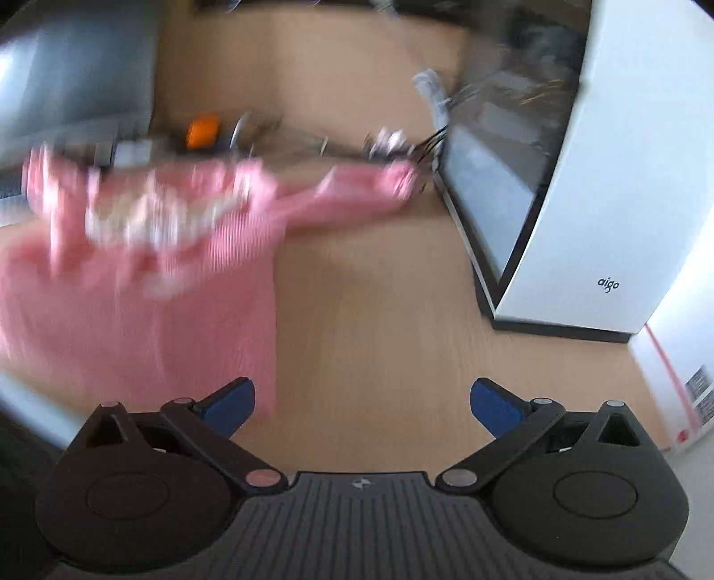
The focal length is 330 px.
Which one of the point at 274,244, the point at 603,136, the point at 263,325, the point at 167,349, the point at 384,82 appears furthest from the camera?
the point at 384,82

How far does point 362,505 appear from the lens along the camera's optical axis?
0.165 feet

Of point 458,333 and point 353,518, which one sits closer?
point 353,518

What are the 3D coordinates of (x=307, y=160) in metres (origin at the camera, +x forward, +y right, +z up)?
(0.591, -0.106, 0.278)

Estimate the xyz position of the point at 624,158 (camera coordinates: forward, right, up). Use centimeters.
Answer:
(21.0, 23.8, 13.3)

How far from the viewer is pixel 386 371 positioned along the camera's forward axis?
1.046ft

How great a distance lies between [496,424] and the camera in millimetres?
108

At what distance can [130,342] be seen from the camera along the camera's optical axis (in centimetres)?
27.4

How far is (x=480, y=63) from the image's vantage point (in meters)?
0.359

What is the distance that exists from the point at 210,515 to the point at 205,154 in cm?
64.8

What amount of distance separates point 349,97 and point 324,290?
373mm

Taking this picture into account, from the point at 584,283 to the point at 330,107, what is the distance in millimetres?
498

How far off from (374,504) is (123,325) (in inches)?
13.68

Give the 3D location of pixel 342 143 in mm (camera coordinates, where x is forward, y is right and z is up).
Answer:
(569, -37, 301)

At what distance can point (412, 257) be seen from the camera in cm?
45.2

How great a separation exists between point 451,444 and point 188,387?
23.6 centimetres

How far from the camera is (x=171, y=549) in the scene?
1.34 inches

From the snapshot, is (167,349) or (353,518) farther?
(167,349)

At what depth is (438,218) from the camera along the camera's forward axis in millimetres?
538

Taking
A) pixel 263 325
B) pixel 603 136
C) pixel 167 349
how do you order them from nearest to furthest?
pixel 603 136 < pixel 167 349 < pixel 263 325

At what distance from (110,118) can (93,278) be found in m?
0.316

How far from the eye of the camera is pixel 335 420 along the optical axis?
0.274 meters

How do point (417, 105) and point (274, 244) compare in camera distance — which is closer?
point (274, 244)
